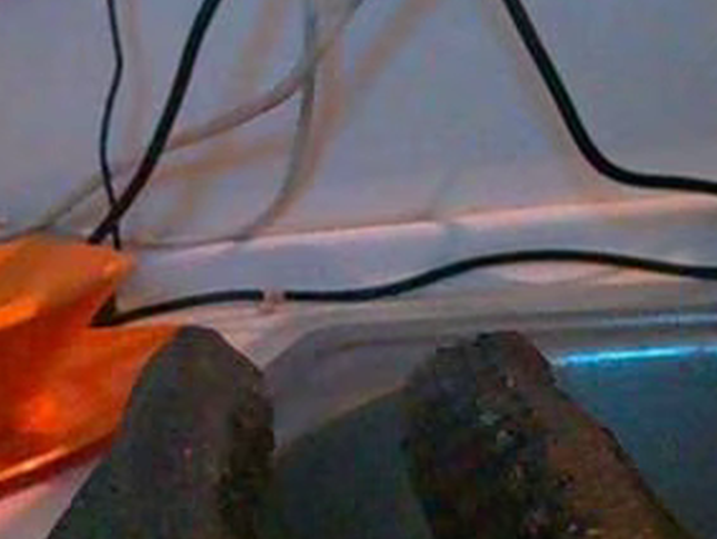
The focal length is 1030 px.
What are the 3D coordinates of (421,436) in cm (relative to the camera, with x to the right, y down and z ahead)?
(0.6, 1.6, 9.9)

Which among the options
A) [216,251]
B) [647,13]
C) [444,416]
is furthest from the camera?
[216,251]

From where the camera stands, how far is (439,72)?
1.661 ft

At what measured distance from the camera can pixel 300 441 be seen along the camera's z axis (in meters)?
0.38

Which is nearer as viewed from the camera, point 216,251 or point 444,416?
point 444,416

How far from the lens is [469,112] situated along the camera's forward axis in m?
0.51

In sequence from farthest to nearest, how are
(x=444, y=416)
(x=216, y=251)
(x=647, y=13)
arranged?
(x=216, y=251) → (x=647, y=13) → (x=444, y=416)

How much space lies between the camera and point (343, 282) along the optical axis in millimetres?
536

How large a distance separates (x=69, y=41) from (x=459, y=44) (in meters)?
0.21

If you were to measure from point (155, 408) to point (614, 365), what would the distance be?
1.169 feet

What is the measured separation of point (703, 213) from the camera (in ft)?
1.57

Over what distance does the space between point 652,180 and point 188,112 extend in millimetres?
242

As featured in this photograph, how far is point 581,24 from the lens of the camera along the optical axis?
482 millimetres

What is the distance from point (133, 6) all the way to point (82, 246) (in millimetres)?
151

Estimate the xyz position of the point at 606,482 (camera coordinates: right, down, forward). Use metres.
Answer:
(0.018, 0.015, 0.074)

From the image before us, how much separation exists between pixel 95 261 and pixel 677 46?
0.919 feet

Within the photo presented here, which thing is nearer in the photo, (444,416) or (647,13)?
(444,416)

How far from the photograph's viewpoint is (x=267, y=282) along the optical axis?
0.55 metres

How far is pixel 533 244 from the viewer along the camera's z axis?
1.662 feet

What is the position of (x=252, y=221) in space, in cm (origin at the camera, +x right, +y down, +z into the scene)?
(-6.0, -2.6, 55.6)

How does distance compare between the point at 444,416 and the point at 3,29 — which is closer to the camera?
the point at 444,416

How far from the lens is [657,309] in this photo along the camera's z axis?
44.0 cm

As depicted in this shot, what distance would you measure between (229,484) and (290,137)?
0.47 m
